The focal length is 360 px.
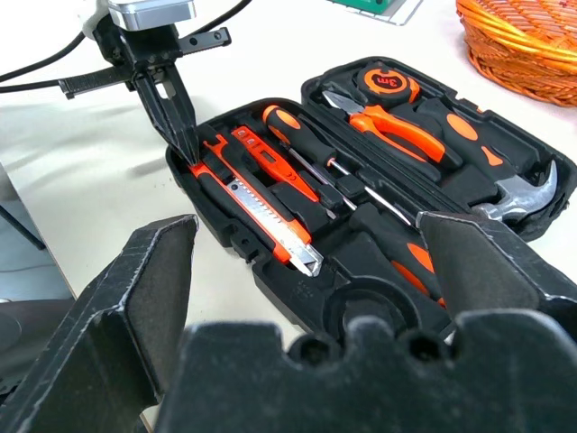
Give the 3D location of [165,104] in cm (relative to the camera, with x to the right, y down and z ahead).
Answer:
(-8.7, -8.2, 25.9)

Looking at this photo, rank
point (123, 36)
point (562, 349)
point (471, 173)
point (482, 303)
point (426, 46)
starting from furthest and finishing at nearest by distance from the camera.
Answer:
1. point (426, 46)
2. point (471, 173)
3. point (123, 36)
4. point (482, 303)
5. point (562, 349)

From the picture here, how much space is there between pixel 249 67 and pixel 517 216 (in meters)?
0.320

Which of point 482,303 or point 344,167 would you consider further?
point 344,167

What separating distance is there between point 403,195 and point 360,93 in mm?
133

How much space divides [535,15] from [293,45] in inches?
12.57

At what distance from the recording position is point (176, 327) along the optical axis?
76mm

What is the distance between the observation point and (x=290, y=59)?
0.436 meters

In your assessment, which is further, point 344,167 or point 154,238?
point 344,167

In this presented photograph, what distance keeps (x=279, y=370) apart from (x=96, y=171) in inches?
12.11

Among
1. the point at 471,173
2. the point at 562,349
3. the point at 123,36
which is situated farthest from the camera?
the point at 471,173

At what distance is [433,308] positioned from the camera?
0.215 metres

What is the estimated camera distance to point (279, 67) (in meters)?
0.424

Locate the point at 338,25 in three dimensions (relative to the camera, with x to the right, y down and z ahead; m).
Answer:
(0.079, -0.271, 0.503)

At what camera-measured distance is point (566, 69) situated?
1.056ft

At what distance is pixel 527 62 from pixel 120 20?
36.5 centimetres

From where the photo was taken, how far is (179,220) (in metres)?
0.090

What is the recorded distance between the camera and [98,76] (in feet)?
0.817

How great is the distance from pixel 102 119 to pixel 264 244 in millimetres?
226

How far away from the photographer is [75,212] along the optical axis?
27.4cm

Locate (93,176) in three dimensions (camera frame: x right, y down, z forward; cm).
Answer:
(-16.1, -3.3, 29.9)

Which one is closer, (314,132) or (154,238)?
(154,238)

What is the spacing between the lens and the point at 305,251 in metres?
0.239
